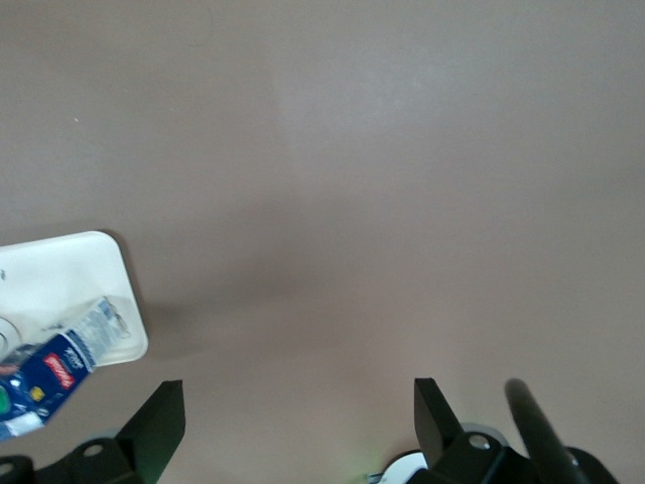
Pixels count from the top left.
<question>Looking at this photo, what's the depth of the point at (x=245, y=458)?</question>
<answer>70.2 cm.</answer>
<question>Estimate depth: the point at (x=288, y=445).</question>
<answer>69.6 cm.</answer>
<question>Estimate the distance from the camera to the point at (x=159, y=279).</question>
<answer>61.4 cm.</answer>
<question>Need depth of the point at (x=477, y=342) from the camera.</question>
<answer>64.9 cm.</answer>
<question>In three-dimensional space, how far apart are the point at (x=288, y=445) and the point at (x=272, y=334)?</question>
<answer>22.1 cm.</answer>
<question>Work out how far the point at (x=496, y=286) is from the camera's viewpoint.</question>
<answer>62.5 cm.</answer>
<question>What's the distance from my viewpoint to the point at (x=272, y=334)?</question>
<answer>64.0 cm.</answer>
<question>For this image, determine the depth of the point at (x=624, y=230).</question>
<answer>60.5 cm.</answer>
